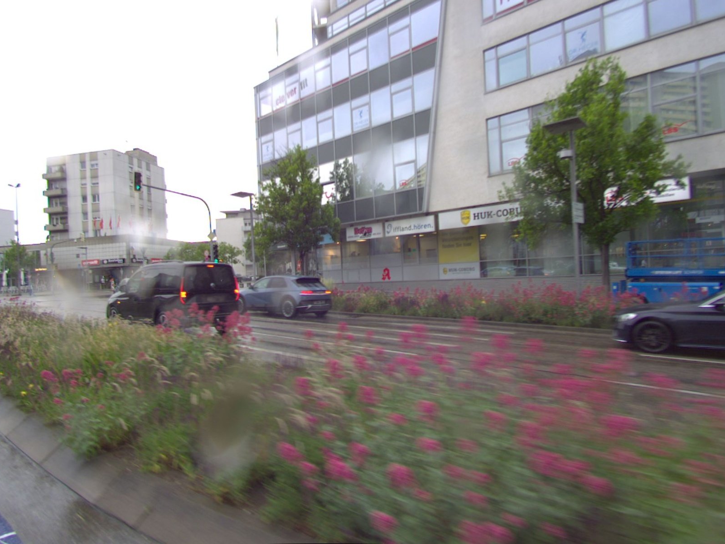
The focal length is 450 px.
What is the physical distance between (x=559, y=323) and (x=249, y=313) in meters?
10.6

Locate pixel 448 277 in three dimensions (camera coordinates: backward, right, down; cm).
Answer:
(-2767, 511, 34)

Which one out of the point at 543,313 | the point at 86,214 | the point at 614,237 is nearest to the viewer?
the point at 543,313

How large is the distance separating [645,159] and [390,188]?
14.6 meters

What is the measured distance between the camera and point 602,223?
56.9 feet

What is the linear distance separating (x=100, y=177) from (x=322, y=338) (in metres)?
81.2

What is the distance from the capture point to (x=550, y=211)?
19110 mm

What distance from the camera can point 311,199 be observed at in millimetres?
26677

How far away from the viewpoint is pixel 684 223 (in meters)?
20.5

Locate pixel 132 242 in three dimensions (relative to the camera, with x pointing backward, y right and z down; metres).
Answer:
(-67.04, -35.26, -4.41)

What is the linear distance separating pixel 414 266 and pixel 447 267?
231cm

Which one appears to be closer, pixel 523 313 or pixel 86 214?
pixel 523 313

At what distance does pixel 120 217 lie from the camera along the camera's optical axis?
76.9m

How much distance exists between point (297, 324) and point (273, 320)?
1.64m

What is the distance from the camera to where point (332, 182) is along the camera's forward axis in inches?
1222

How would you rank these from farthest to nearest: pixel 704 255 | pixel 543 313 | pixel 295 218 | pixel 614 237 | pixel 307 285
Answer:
pixel 295 218
pixel 704 255
pixel 614 237
pixel 307 285
pixel 543 313

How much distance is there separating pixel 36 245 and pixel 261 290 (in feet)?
248

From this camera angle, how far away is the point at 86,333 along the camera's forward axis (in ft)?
22.4

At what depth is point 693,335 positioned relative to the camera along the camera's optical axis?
29.1ft

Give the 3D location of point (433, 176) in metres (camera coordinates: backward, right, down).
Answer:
(-26.17, 4.02, -5.30)

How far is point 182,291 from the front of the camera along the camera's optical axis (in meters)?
9.78

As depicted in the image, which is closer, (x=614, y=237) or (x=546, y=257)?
(x=614, y=237)

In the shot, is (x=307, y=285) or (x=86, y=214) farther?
(x=86, y=214)
